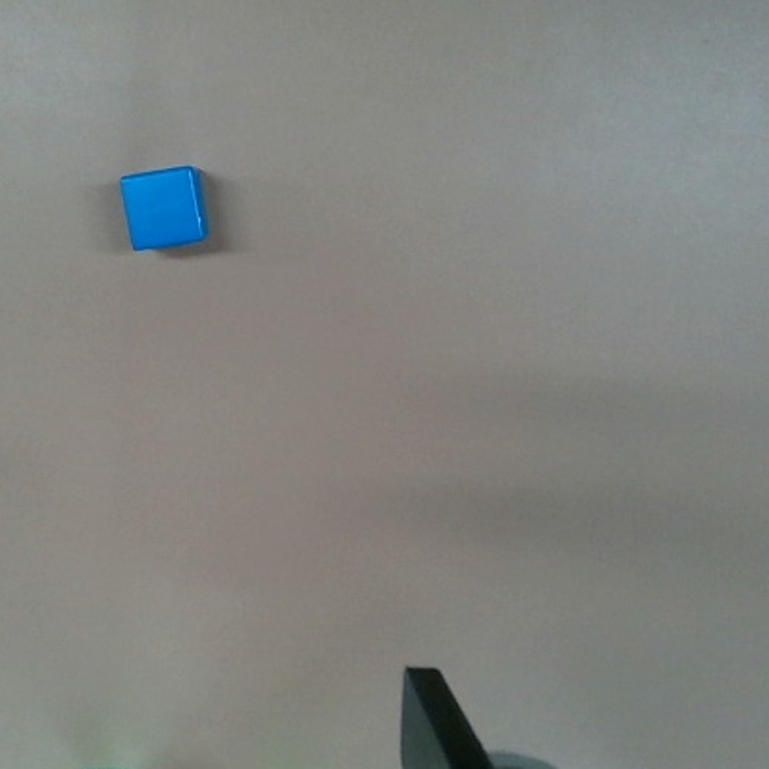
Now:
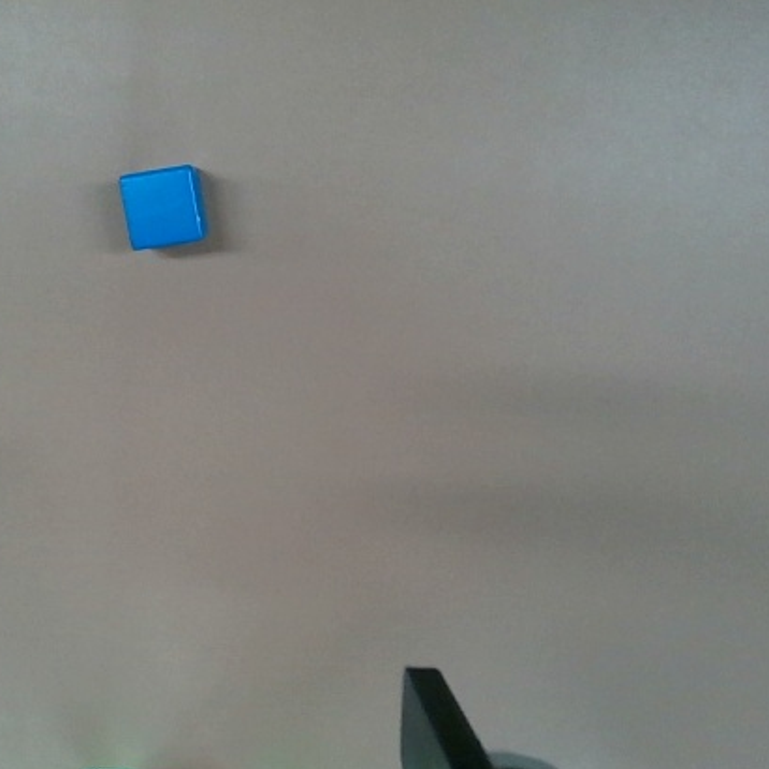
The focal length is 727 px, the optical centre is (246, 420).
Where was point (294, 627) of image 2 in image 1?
[294, 627]
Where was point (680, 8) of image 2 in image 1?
[679, 10]
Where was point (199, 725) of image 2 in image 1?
[199, 725]
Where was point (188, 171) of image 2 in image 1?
[188, 171]
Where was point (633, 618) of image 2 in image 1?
[632, 618]
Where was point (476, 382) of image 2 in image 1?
[476, 383]
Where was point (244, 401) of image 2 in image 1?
[244, 401]
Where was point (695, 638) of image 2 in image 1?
[694, 639]
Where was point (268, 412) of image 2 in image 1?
[268, 412]
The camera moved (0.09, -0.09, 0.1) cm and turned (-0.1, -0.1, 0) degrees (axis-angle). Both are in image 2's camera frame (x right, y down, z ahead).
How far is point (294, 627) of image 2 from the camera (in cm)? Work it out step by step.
Same point in image 1: (294, 627)
Lens distortion: small
Corrected for the turn = (294, 627) rotated by (0.1, 0.1, 0) degrees = (295, 626)
Shift in x = 295 - 294 = 1 px, too small to triangulate
Depth ≈ 63.6 cm
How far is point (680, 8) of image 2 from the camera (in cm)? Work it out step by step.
Same point in image 1: (679, 10)
Lens distortion: small
Corrected for the turn = (679, 10) rotated by (0.1, 0.1, 0) degrees = (681, 8)
Shift in x = 681 - 680 = 1 px, too small to triangulate
Depth ≈ 48.0 cm
